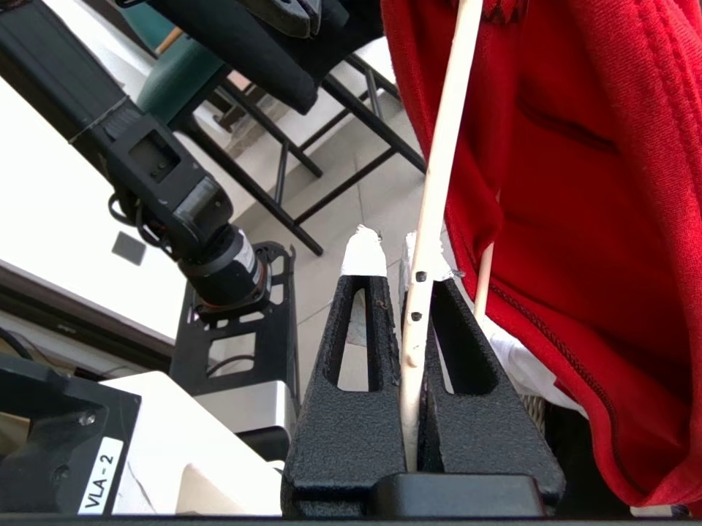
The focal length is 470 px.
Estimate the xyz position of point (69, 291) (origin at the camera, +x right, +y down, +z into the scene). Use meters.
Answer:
(-0.753, 0.077, 1.256)

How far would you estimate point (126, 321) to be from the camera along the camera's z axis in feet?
4.461

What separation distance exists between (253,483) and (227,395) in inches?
6.22

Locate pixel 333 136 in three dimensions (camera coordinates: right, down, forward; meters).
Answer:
(-0.064, -0.453, 1.693)

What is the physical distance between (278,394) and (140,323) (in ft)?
3.468

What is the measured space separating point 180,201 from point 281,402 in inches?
9.10

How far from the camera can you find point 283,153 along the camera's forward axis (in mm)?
1473

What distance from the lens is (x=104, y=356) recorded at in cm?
142.3

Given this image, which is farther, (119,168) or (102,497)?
(119,168)

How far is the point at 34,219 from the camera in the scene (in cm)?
123.5

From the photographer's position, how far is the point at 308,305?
1.324 metres

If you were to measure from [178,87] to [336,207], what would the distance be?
60.5cm

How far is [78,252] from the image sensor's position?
51.50 inches

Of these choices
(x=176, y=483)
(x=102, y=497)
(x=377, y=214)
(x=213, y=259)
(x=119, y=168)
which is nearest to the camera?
(x=102, y=497)

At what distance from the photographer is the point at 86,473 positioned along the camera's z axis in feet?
0.725

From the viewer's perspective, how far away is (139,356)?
1458 millimetres

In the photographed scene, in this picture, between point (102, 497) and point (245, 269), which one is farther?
point (245, 269)

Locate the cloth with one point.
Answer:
(612,218)
